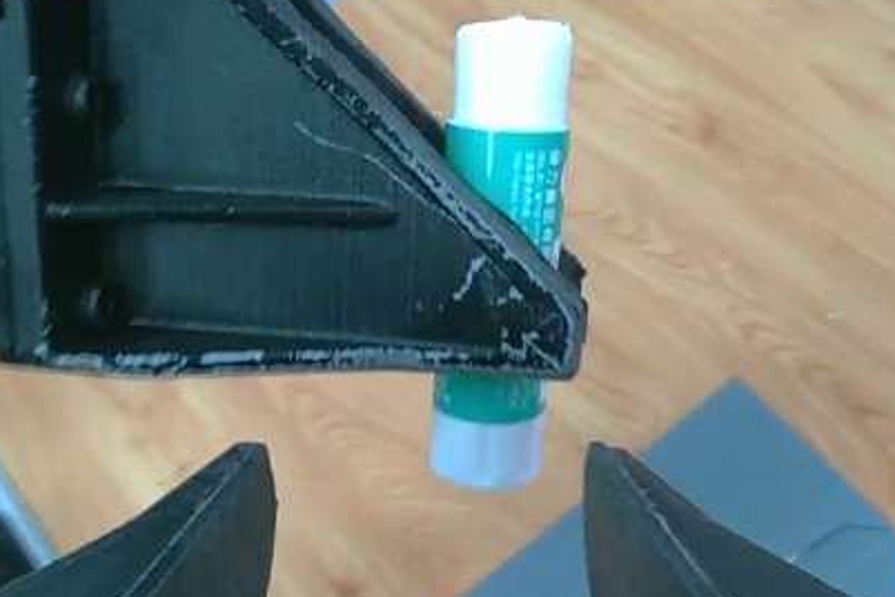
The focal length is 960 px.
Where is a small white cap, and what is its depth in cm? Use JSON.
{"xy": [486, 455], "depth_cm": 15.8}
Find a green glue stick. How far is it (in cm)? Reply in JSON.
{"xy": [504, 139], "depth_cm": 14.1}
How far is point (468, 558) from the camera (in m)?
0.51
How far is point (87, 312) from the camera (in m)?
0.14
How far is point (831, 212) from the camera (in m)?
0.55
